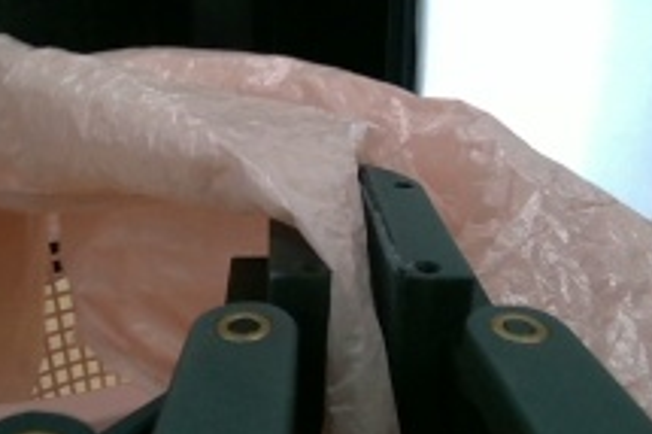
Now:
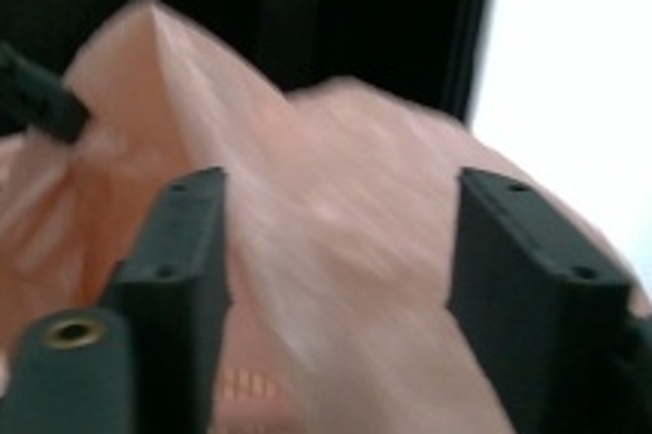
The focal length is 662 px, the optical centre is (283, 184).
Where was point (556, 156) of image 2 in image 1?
[507, 113]
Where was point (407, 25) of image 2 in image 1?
[342, 3]
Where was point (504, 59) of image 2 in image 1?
[444, 24]
